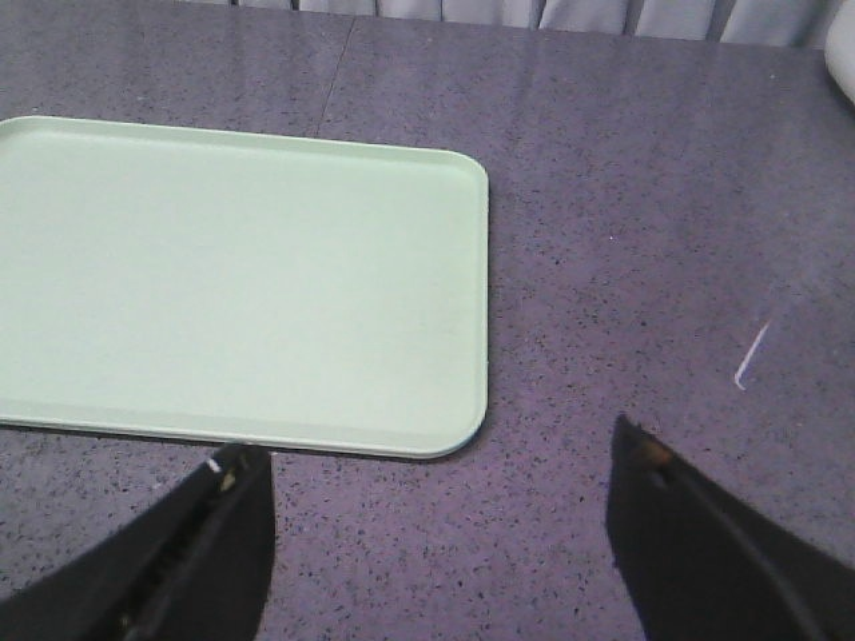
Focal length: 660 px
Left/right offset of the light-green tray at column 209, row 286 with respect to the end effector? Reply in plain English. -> Just about 13.6 cm to the left.
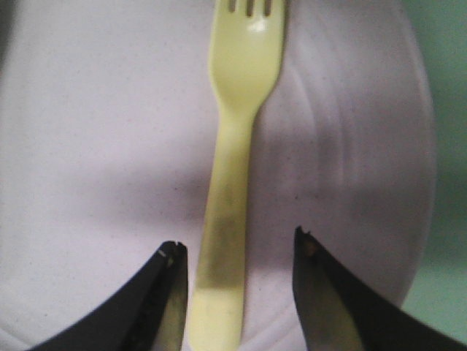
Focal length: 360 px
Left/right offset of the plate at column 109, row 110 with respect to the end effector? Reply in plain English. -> Just about 5.2 cm to the left.
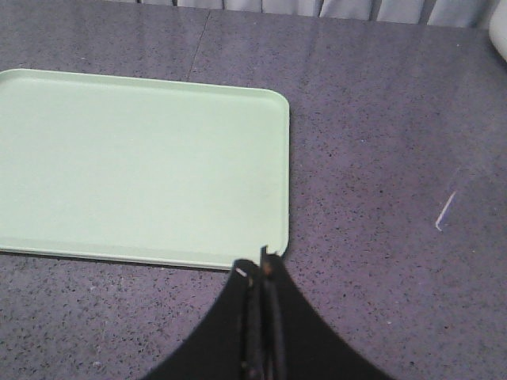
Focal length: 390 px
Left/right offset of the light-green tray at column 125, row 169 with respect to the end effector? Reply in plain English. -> Just about 13.5 cm to the left.
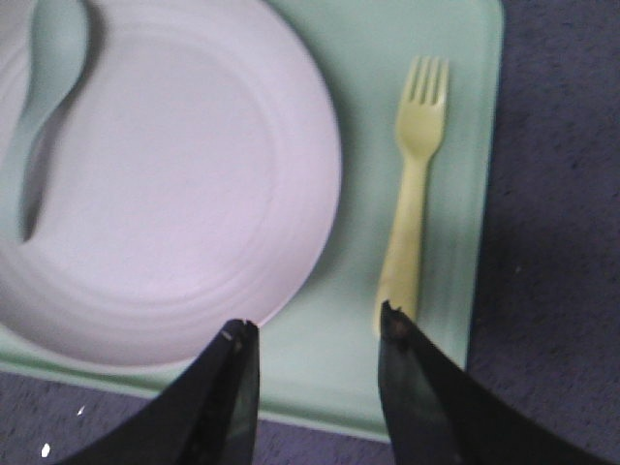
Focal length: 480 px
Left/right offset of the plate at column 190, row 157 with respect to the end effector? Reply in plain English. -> Just about 7.2 cm to the left.
